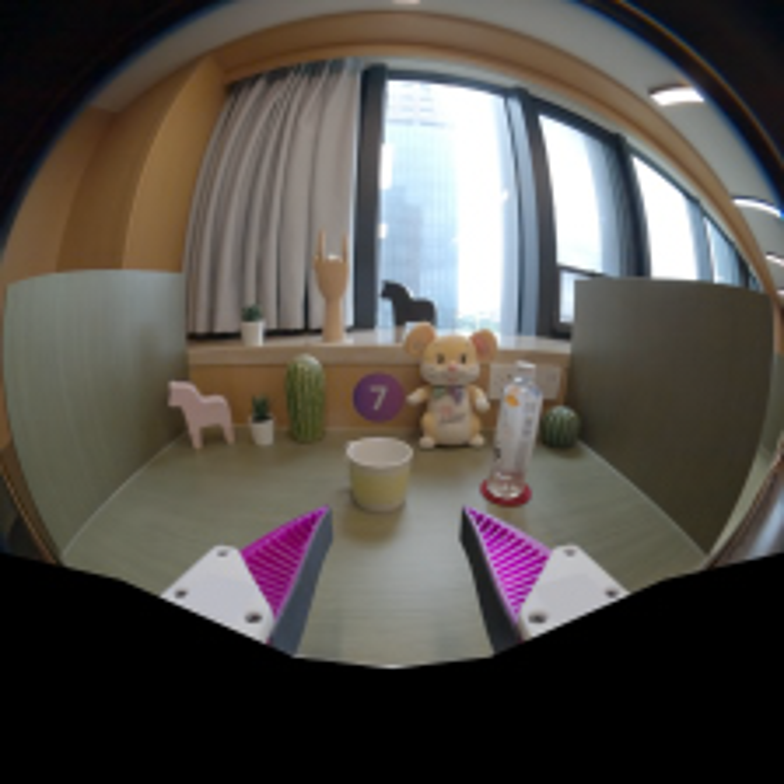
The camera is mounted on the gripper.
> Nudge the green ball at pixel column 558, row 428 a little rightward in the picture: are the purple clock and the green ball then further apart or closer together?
further apart
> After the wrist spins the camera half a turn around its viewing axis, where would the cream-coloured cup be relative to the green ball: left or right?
right
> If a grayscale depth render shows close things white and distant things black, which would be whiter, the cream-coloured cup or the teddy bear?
the cream-coloured cup
